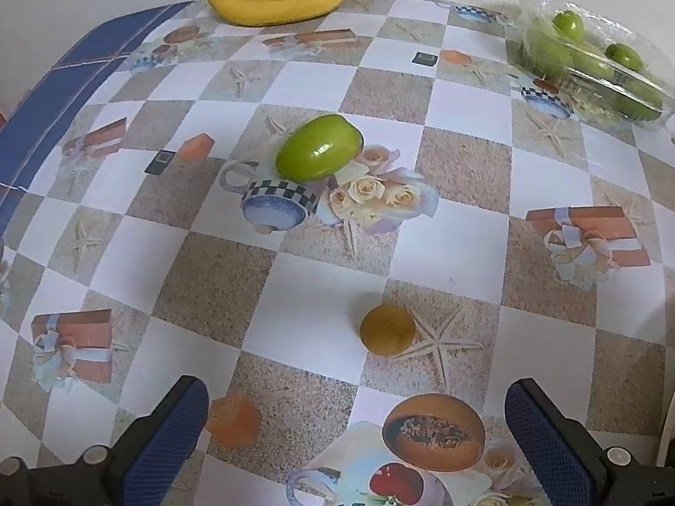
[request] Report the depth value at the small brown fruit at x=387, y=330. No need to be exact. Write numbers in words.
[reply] seventeen centimetres
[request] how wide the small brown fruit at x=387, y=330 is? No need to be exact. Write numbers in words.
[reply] three centimetres
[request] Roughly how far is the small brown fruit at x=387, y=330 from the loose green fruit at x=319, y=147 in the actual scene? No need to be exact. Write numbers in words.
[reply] eleven centimetres
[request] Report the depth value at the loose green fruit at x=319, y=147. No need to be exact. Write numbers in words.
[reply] twenty centimetres
